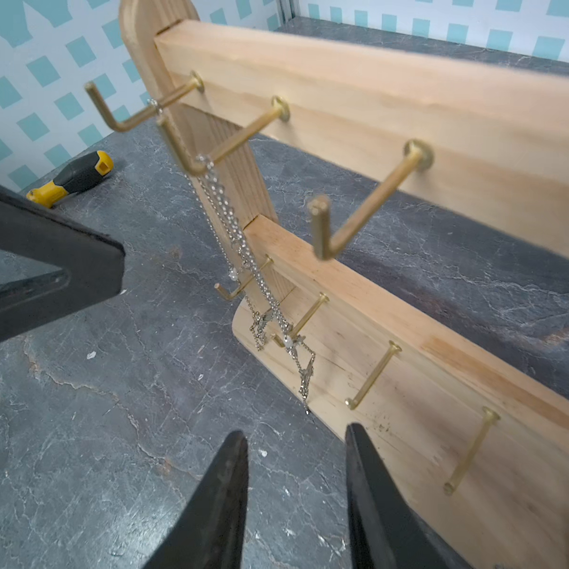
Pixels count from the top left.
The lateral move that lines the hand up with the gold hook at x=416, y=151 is 0.024 metres to the right.
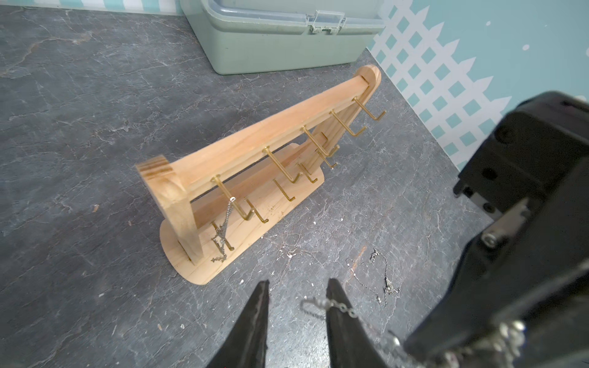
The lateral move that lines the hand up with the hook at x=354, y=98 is 0.059 metres to the right.
